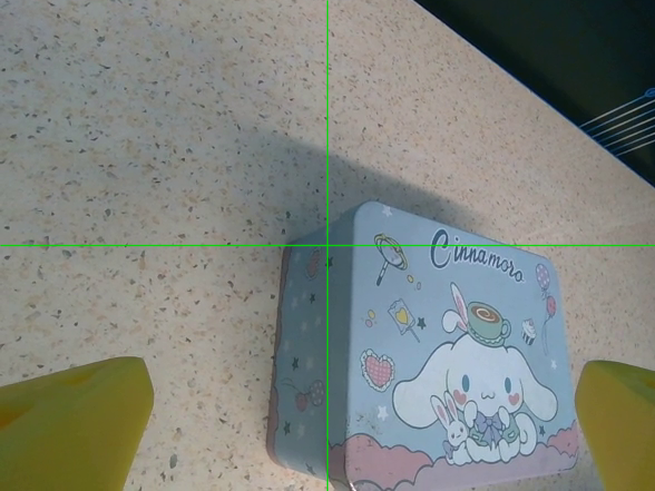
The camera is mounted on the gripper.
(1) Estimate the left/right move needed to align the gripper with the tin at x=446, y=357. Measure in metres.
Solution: 0.041 right
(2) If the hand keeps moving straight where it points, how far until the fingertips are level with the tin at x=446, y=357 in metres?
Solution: 0.092
